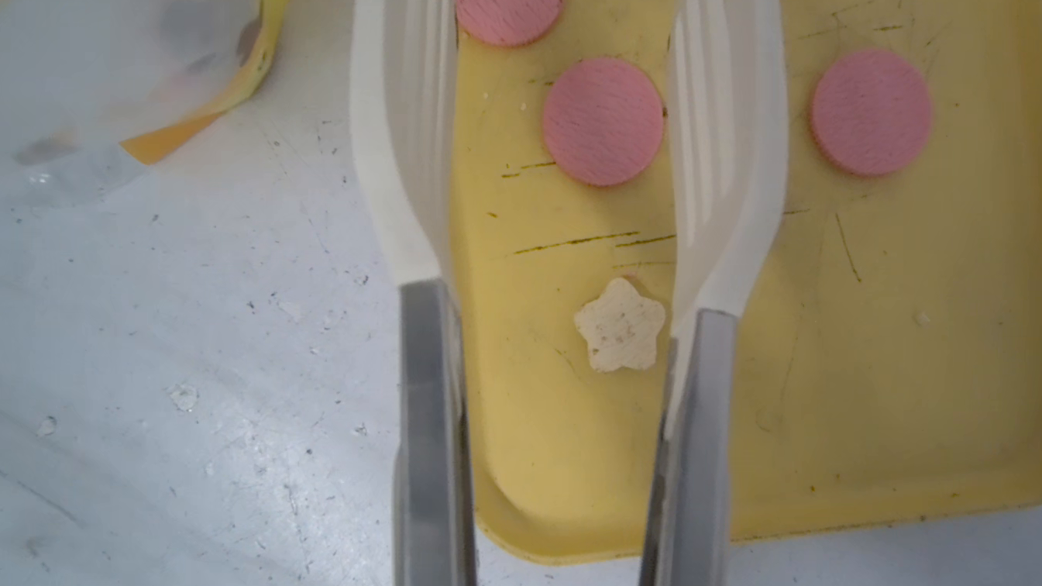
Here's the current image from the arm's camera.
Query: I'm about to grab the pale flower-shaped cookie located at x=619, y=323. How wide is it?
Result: 2.9 centimeters.
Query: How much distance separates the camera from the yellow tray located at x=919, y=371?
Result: 18.4 centimeters.
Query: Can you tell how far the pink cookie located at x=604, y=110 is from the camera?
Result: 18.3 centimeters.
